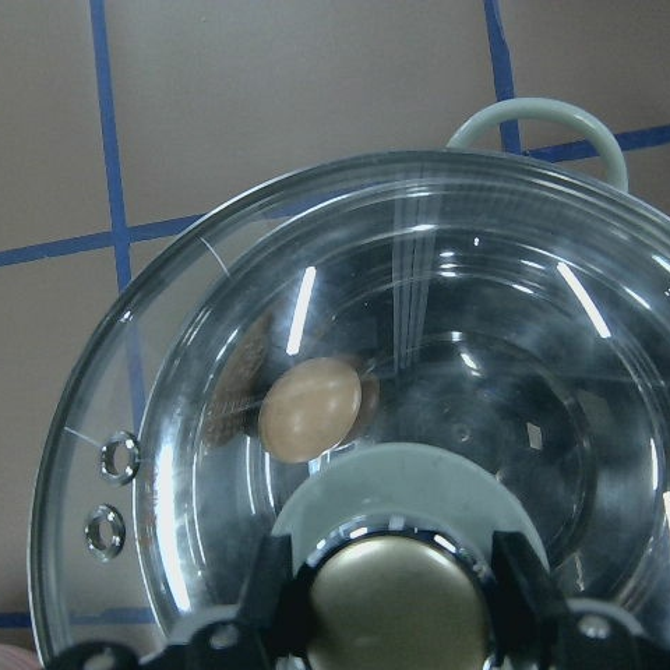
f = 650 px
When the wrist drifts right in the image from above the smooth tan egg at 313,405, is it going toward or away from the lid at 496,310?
toward
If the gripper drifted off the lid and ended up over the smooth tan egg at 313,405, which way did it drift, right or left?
left
